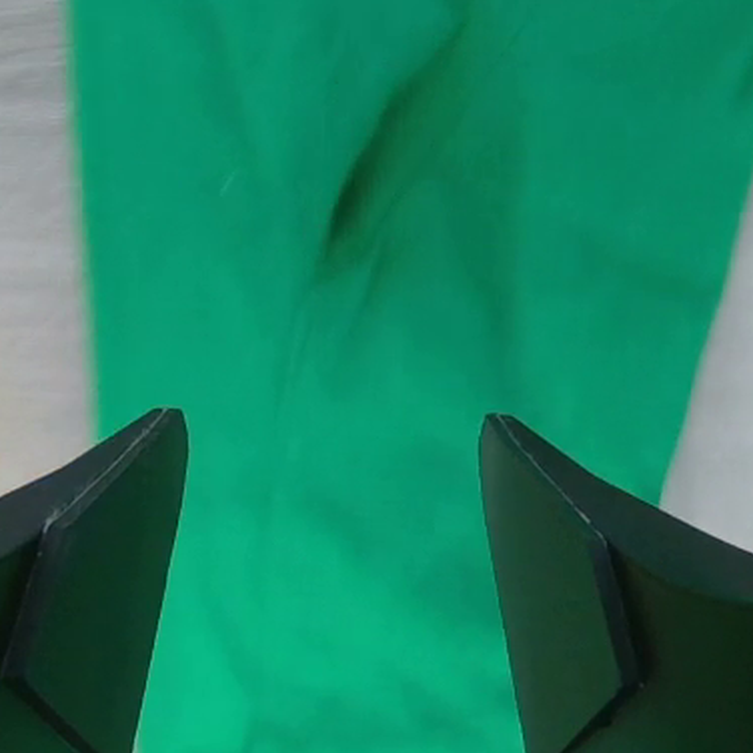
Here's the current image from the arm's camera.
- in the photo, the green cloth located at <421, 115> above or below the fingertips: above
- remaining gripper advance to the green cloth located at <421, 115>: 4 inches
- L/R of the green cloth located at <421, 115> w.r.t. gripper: right
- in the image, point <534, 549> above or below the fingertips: below
